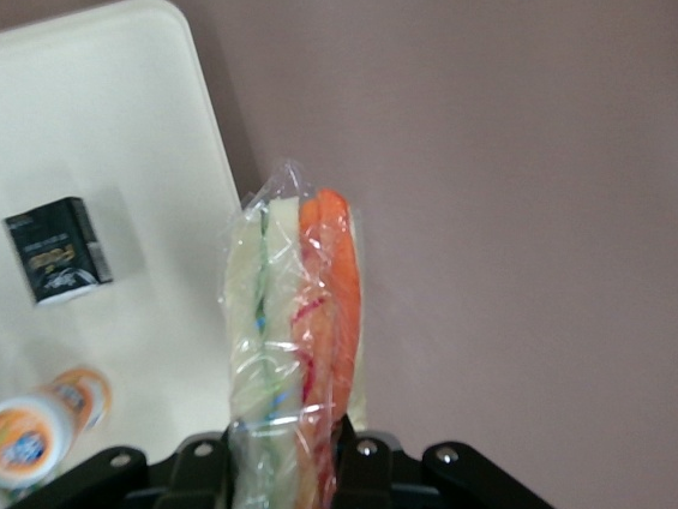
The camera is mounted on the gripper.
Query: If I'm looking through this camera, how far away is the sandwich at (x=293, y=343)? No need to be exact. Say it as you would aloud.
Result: one hundred forty-three millimetres
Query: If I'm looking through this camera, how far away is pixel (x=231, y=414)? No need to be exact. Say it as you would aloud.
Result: one hundred twenty-nine millimetres
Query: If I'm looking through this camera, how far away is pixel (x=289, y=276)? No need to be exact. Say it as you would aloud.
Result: one hundred fifty-one millimetres
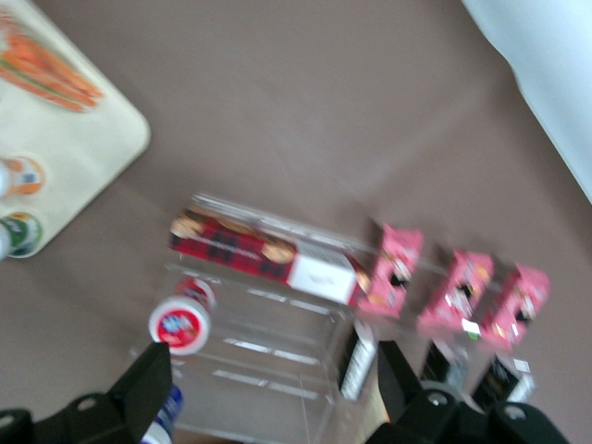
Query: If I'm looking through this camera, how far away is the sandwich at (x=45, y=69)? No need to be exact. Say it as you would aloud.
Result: four hundred fifty-four millimetres
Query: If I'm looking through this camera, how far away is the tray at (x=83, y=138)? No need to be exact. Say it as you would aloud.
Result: four hundred seventy-two millimetres
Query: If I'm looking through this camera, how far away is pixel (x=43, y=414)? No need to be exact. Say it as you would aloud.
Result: five hundred thirty-one millimetres
